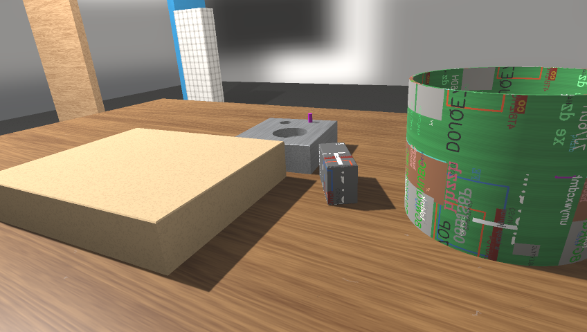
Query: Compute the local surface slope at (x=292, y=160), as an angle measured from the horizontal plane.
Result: 90 deg.
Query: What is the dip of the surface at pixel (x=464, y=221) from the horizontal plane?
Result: 88 deg.
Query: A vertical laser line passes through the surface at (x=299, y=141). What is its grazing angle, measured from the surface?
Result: 89 deg.
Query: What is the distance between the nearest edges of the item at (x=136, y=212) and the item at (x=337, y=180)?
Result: 34mm.
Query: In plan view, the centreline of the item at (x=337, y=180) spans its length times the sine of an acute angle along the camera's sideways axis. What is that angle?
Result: 1 deg.
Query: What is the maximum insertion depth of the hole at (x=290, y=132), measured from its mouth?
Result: 10mm.
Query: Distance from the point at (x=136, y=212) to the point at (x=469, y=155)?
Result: 203mm.
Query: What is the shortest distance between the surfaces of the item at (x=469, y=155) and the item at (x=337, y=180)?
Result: 37mm.
